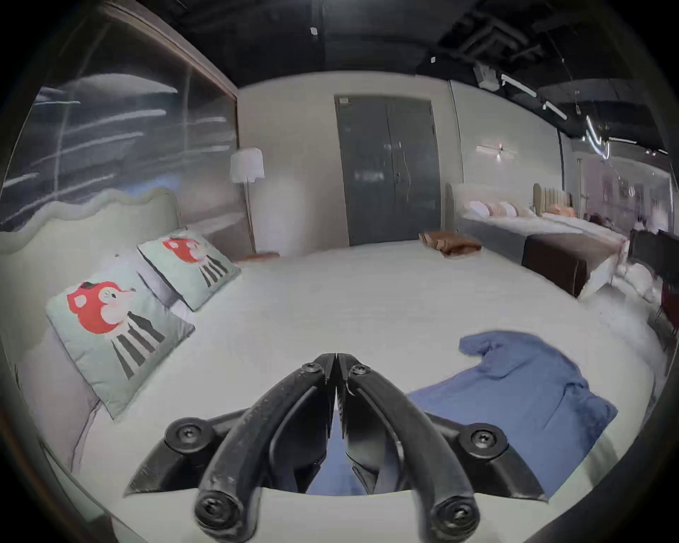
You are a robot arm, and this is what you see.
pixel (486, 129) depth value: 220.3 centimetres
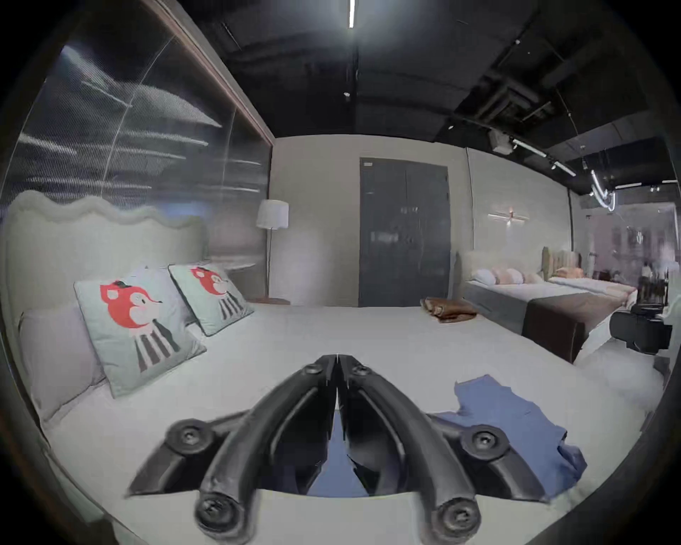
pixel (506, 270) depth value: 240.1 centimetres
